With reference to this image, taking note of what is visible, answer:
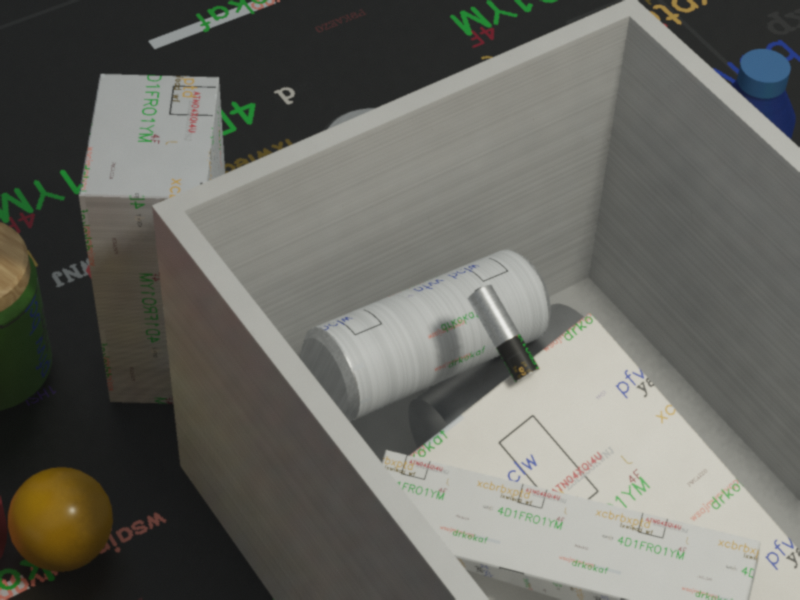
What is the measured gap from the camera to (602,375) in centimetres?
95.2

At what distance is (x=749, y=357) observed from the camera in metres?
1.058

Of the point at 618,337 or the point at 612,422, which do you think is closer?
the point at 612,422

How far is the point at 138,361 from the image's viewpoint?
1.082m

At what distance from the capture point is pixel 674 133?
1.029 meters

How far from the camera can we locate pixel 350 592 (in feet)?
2.952

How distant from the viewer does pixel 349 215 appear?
99.5cm

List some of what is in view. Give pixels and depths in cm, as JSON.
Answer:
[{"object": "battery", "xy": [503, 333], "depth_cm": 93.8}, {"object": "box", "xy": [117, 195], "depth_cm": 97.7}]

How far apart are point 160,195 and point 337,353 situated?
0.126 meters

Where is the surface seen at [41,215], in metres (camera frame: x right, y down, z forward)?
(-0.233, -0.055, 1.210)

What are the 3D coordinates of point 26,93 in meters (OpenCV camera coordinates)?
(-0.257, -0.142, 1.284)

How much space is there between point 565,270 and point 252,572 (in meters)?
0.280

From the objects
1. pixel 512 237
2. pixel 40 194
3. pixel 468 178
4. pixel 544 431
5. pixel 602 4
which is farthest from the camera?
pixel 602 4

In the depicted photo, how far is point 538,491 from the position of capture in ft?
2.953

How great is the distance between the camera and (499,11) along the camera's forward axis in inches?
53.24

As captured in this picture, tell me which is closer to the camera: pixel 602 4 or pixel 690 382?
pixel 690 382

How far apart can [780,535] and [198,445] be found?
319 mm

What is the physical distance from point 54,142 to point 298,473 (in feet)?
1.467
